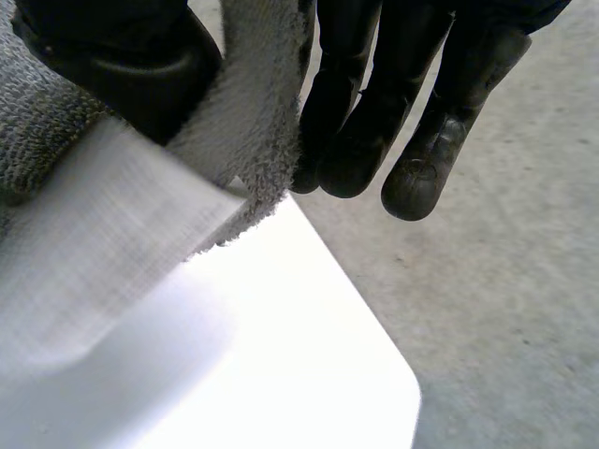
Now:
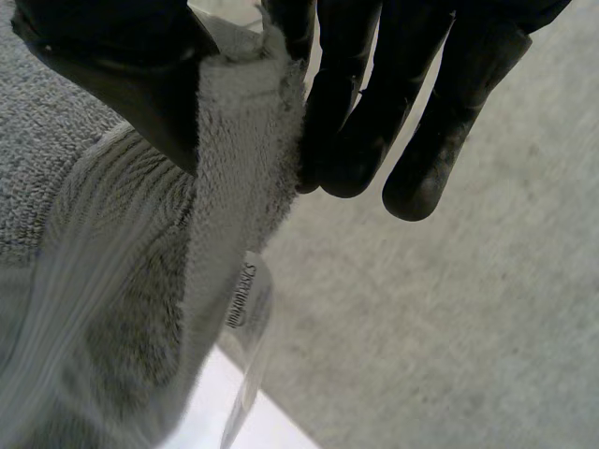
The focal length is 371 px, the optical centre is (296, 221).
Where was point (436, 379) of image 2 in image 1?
[546, 325]
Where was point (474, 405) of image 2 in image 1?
[585, 363]
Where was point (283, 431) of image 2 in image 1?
[371, 330]
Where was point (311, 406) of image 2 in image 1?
[402, 316]
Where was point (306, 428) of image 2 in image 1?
[392, 334]
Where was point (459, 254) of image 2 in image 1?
out of view
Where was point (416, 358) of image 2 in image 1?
[529, 299]
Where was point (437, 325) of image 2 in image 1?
[566, 271]
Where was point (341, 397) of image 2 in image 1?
[434, 315]
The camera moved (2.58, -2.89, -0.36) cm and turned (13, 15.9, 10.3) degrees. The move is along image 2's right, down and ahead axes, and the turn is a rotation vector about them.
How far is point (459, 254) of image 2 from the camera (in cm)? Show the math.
Match in image 1: out of view, so can't triangulate
Estimated depth ≈ 64.7 cm
